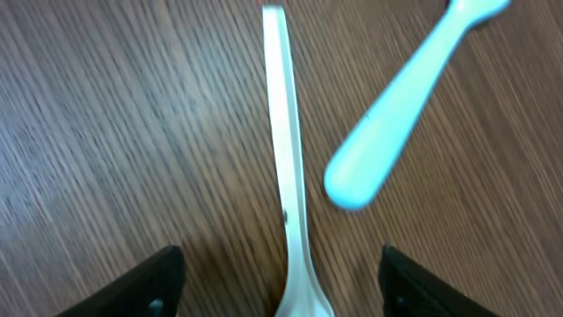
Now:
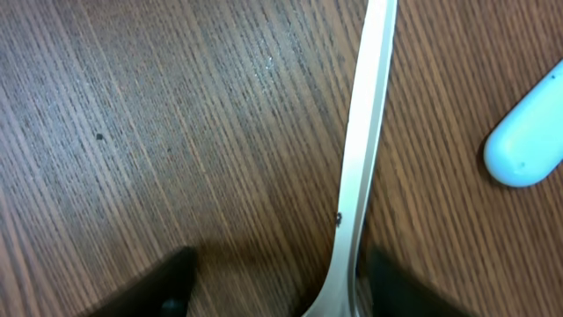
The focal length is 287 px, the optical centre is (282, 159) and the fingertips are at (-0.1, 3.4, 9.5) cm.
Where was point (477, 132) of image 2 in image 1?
[320, 165]
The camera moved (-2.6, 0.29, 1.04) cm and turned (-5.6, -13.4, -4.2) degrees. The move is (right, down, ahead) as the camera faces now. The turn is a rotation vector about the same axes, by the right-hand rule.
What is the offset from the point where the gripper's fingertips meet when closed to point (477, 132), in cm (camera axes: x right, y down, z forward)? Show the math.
Match in image 1: (320, 165)
Lens distortion: small
Without the rotation = (320, 165) rotated by (5.6, 13.4, 4.2) degrees = (392, 142)
Parallax in x = 392 - 477 = -85 px
Pixels from centre = 392 - 282 = 110 px
Depth = (focal length · move right - pixels from centre · move ahead) / parallax = (287 · (-2.6) - 110 · 1.04) / (-85) = (-746.2 - 114.4) / (-85) = -860.6 / (-85) = 10.1 cm
Right of the camera = (x - centre x) · depth / focal length = (477 - 282) · 10.1 / 287 = 6.9 cm
Down from the camera = (y - centre y) · depth / focal length = (132 - 159) · 10.1 / 287 = -1.0 cm
Offset = (right, down, depth) - fingertips = (6.9, -1.0, 10.1) - (-0.1, 3.4, 9.5) = (7.0, -4.4, 0.6) cm
Between the fingers? no
